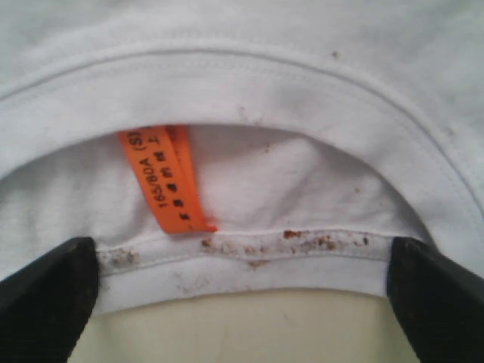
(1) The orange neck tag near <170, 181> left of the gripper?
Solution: Yes
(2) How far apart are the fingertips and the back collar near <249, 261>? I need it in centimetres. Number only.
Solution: 0.4
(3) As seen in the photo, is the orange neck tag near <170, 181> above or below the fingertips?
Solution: Above
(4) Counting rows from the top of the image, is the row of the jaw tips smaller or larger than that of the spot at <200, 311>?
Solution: Smaller
